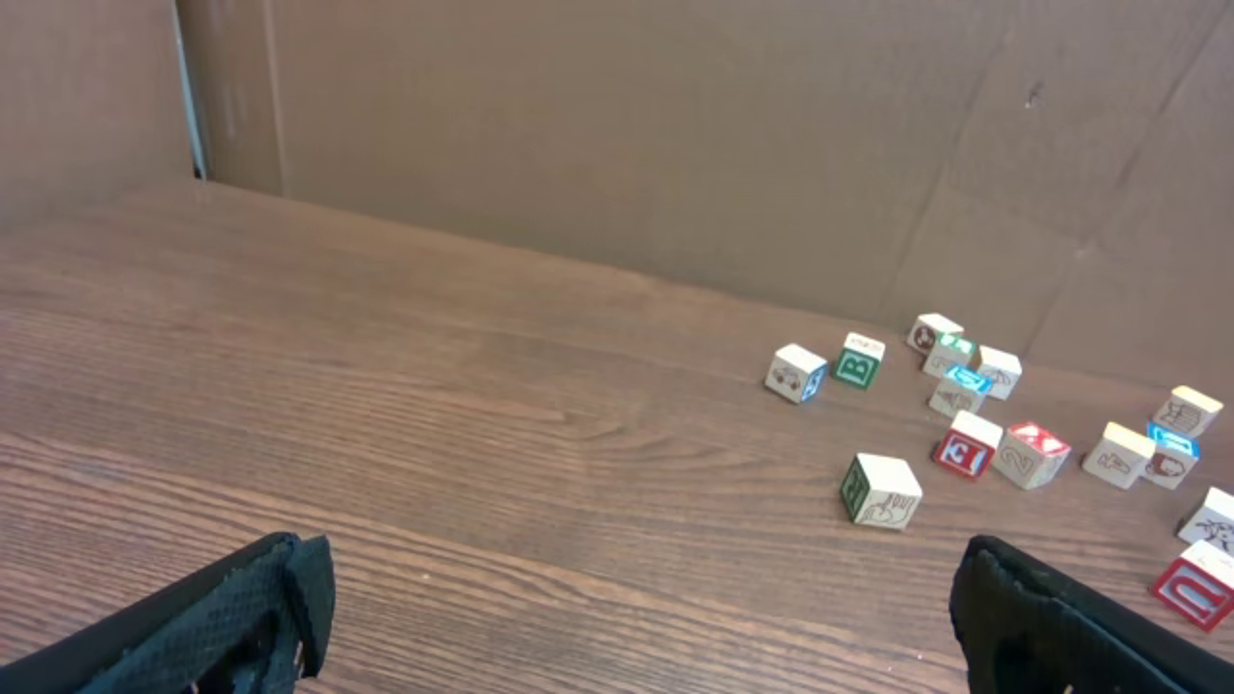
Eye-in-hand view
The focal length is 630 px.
Held up as a printed transparency and seen from its printed side, which side of the letter cube @ 799,367 would the numbered cube @ 1030,459 be on, right or left?
Answer:
right
Which way in the image would the letter cube @ 799,367 need to slide to cover the numbered cube @ 1030,459, left or right?
Answer:
right
